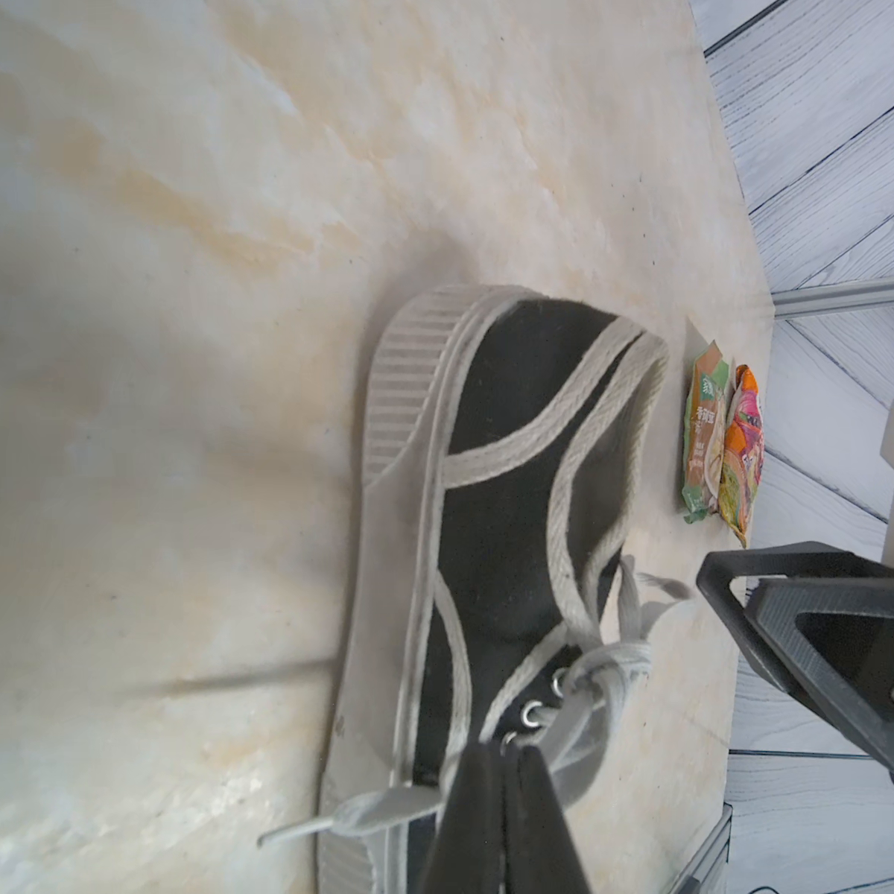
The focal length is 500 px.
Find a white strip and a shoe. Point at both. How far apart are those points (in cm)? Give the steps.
White strip: pixel (471, 467), depth ≈ 12.1 cm
Shoe: pixel (516, 383), depth ≈ 12.5 cm
Offset across the image ≈ 2.3 cm
Depth offset = 12.5 − 12.1 = 0.4 cm
Distance = √(offset across the image² + depth offset²) = √(2.3² + 0.4²) = 2.3 cm
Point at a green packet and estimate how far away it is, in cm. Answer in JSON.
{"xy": [710, 374], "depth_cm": 45.1}
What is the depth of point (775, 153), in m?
0.538
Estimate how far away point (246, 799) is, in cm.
14.0
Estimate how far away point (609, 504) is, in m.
0.139
